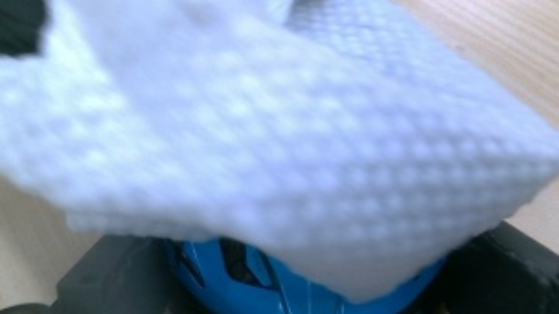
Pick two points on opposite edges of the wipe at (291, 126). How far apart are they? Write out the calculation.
Real size: about 8.1 cm
Edges: (20, 57), (536, 190)
Apparent size = sqrt((536 - 20)^2 + (190 - 57)^2) = 533 px
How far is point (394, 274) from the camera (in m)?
0.063
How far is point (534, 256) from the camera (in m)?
0.067
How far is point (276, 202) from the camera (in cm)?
5.6
